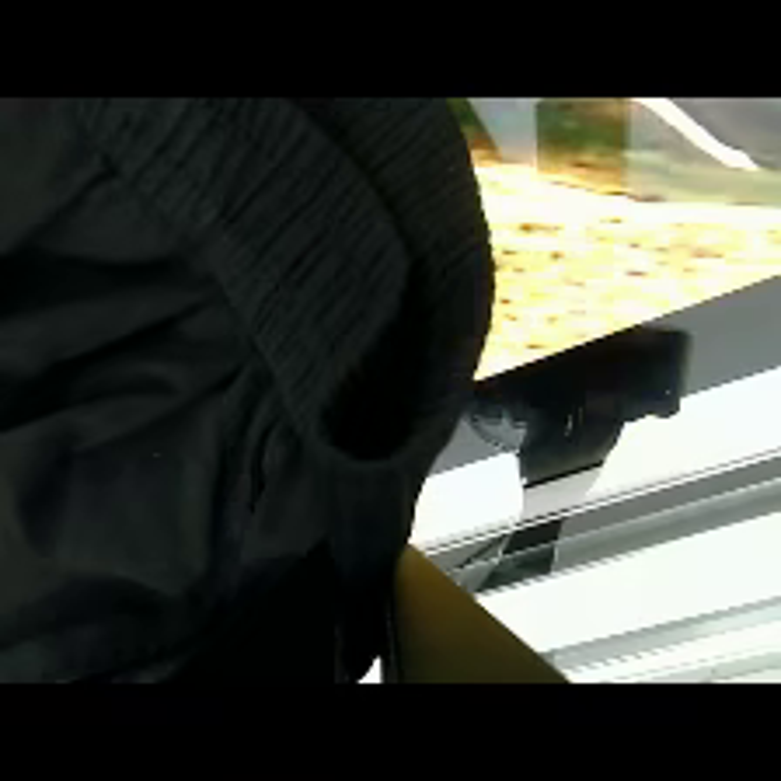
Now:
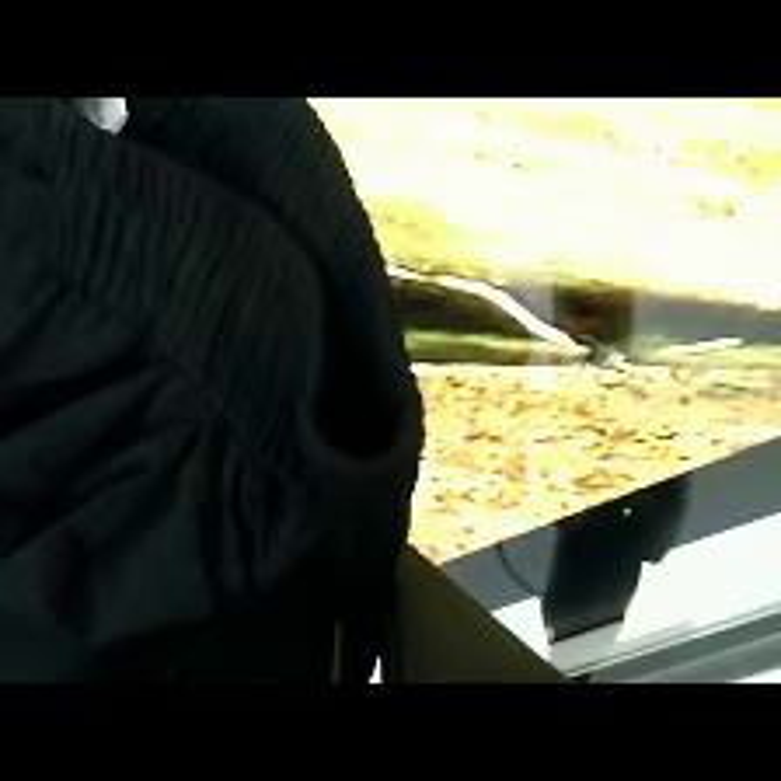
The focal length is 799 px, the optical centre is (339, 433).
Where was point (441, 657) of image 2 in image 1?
on the gripper
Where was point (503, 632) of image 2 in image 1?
on the gripper
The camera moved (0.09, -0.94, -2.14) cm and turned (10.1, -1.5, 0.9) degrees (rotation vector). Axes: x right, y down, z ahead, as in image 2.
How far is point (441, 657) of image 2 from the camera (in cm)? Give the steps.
In image 1: it moves with the camera, so can't triangulate
Depth ≈ 12.0 cm
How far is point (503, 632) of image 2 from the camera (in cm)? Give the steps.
In image 1: it moves with the camera, so can't triangulate
Depth ≈ 12.5 cm
